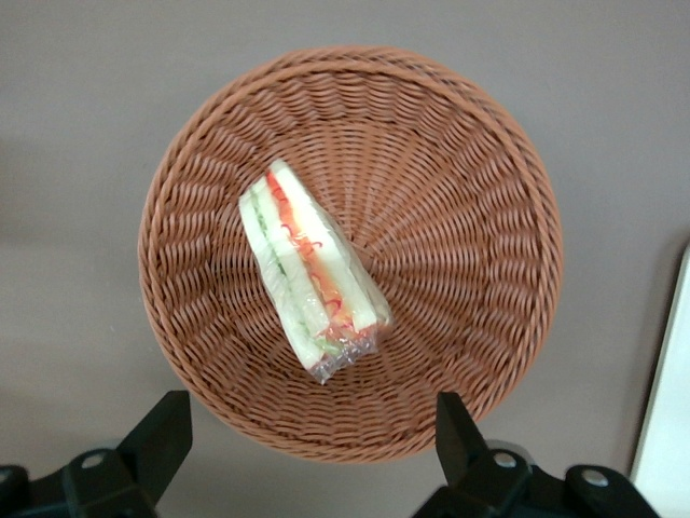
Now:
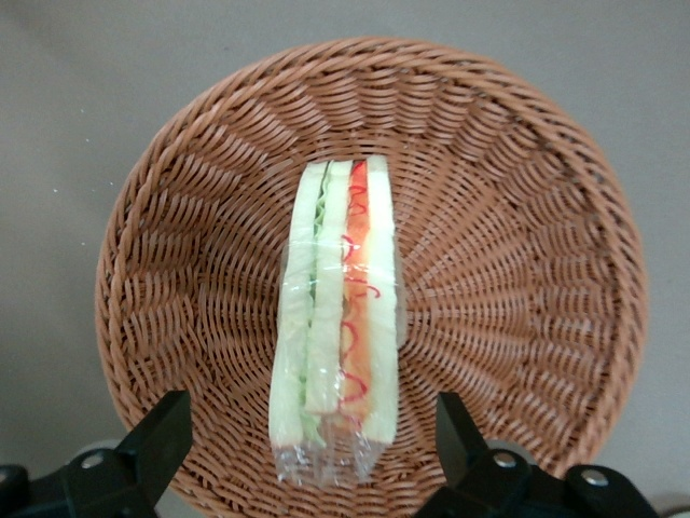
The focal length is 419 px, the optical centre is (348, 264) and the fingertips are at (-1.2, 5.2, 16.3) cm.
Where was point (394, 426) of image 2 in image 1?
[371, 311]
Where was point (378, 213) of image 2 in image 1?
[294, 196]
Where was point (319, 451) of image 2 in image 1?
[336, 354]
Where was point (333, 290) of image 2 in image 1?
[294, 261]
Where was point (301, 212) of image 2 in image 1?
[250, 229]
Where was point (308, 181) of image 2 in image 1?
[245, 207]
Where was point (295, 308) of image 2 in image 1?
[276, 286]
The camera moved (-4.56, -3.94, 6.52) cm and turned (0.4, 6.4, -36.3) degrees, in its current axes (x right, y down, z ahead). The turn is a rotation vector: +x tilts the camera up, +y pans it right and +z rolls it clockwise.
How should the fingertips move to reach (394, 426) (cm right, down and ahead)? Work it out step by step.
Match in image 1: (371, 311)
Lens distortion: small
Without the rotation = (371, 311) rotated by (-0.4, -6.4, 36.3) degrees = (294, 304)
Parallax in y = 304 - 426 = -122 px
Pixels from centre = 304 - 264 = 40 px
Depth = (focal length · move down - pixels from centre · move ahead) / parallax = (419 · (-3.94) - 40 · 6.52) / (-122) = (-1650.86 - 260.8) / (-122) = -1911.66 / (-122) = 15.7 cm
Right of the camera = (x - centre x) · depth / focal length = (394 - 348) · 15.7 / 419 = 1.7 cm
Down from the camera = (y - centre y) · depth / focal length = (426 - 264) · 15.7 / 419 = 6.1 cm
Offset = (right, down, depth) - fingertips = (1.7, 6.1, 15.7) - (-1.2, 5.2, 16.3) = (2.9, 0.9, -0.6) cm
Is that point where the fingertips would close? maybe
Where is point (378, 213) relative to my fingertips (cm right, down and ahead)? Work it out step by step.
Match in image 1: (294, 196)
Lens distortion: small
Without the rotation = (294, 196) rotated by (-0.4, -6.4, 36.3) degrees = (300, 164)
Parallax in x = 300 - 378 = -78 px
Pixels from centre = 300 - 348 = -48 px
Depth = (focal length · move right - pixels from centre · move ahead) / parallax = (419 · (-4.56) - (-48) · 6.52) / (-78) = (-1910.64 - (-312.96)) / (-78) = -1597.68 / (-78) = 20.5 cm
Right of the camera = (x - centre x) · depth / focal length = (378 - 348) · 20.5 / 419 = 1.5 cm
Down from the camera = (y - centre y) · depth / focal length = (213 - 264) · 20.5 / 419 = -2.5 cm
Offset = (right, down, depth) - fingertips = (1.5, -2.5, 20.5) - (-1.2, 5.2, 16.3) = (2.7, -7.7, 4.2) cm
Is that point where the fingertips would close? no
